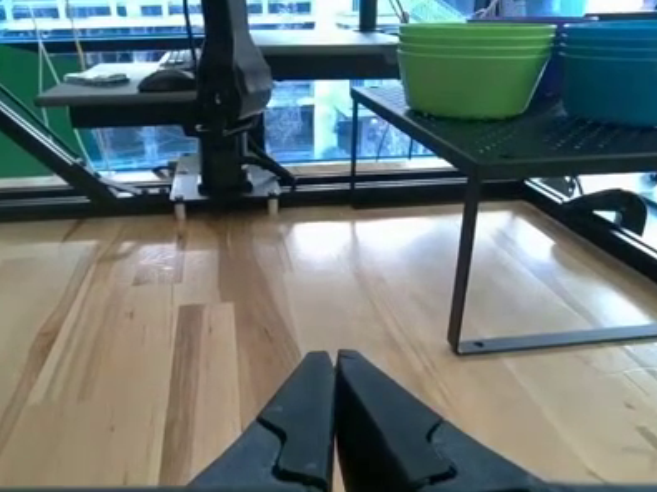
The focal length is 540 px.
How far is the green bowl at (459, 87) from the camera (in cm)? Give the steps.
Physical size ≈ 10.1 cm
Edges: (403, 84), (535, 89)
Apparent size = √((535 - 403)² + (89 - 84)²) = 132 px
Distance from the camera = focal length · physical size / apparent size = 540 · 10.1 / 132 = 41.3 cm
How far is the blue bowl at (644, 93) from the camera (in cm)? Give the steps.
Physical size ≈ 4.4 cm
Edges: (654, 61), (654, 126)
Apparent size = 126 - 61 = 65 px
Distance from the camera = focal length · physical size / apparent size = 540 · 4.4 / 65 = 36.6 cm
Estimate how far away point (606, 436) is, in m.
0.303
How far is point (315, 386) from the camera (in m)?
0.085
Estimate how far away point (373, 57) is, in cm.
111.7
